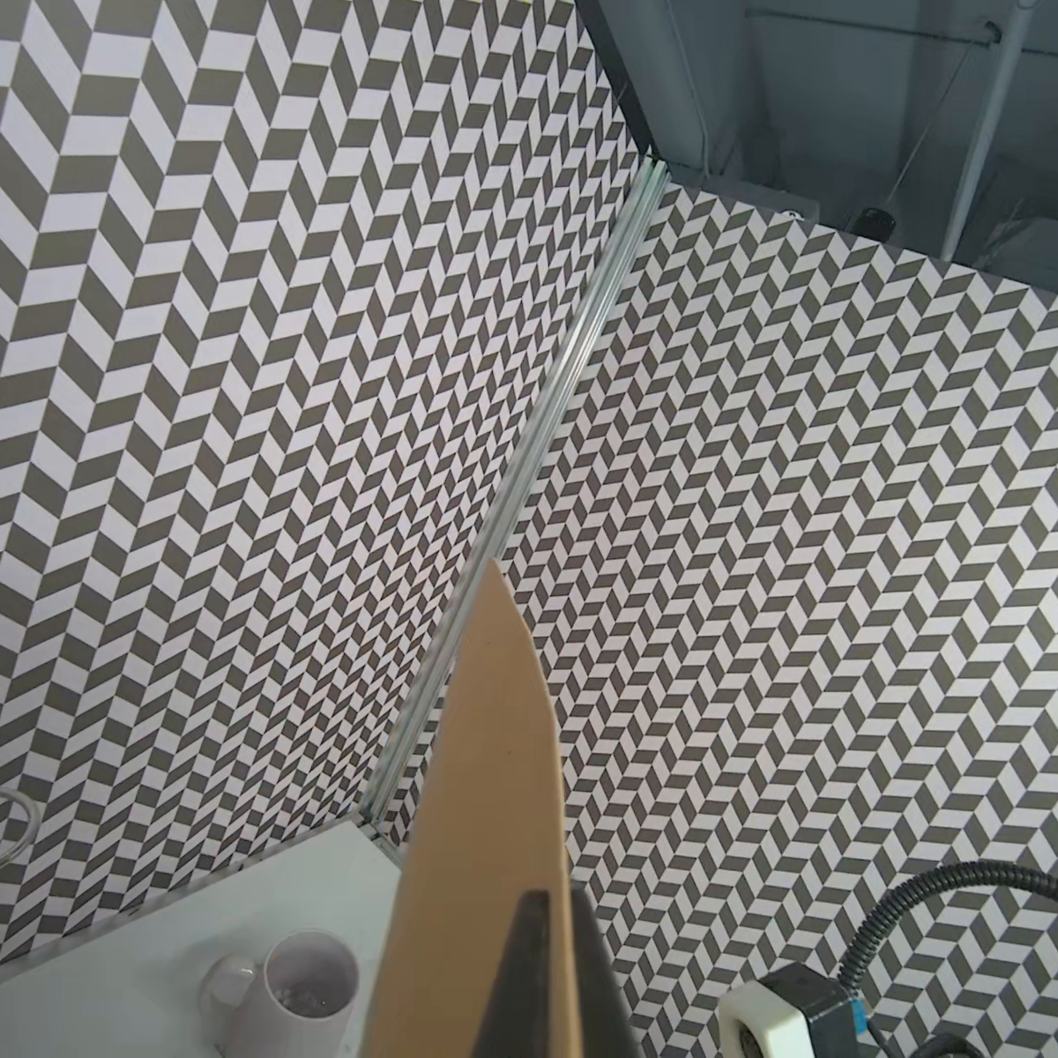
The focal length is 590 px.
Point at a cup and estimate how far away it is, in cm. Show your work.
Location: (299, 1023)
Edges: (201, 994), (355, 994)
Span in the image = 355 - 201 = 154 px
Actual span ≈ 14.1 cm
Distance from the camera = focal length · actual span / span in the image = 590 · 14.1 / 154 = 54.0 cm
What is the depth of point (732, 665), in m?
0.701
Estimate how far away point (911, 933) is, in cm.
61.7
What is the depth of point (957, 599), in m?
0.613
